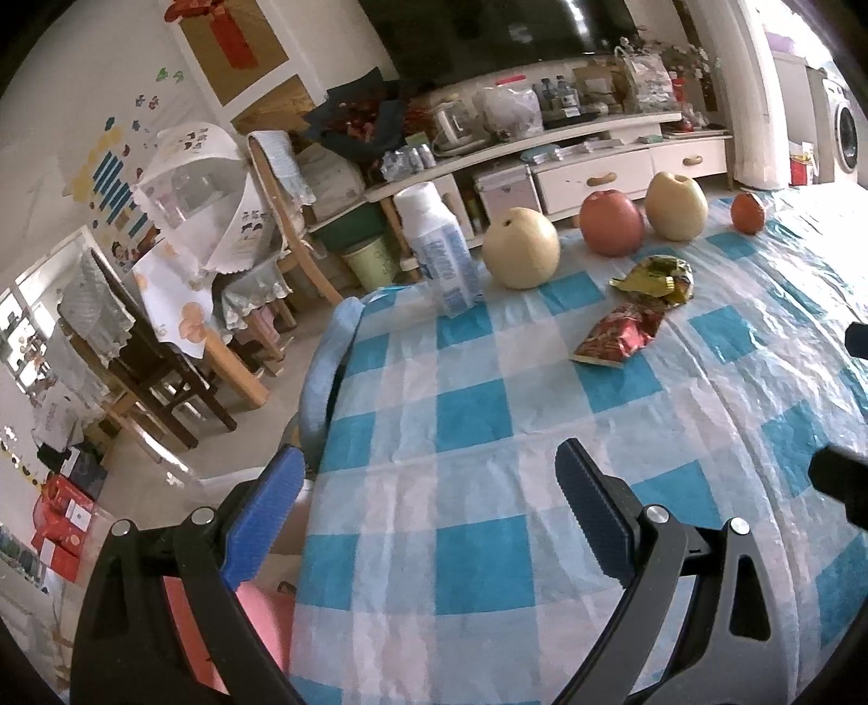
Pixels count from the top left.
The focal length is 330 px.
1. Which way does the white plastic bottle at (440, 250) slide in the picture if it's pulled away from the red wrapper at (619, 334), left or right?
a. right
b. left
b
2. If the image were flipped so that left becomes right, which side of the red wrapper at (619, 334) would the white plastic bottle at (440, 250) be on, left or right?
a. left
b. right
b
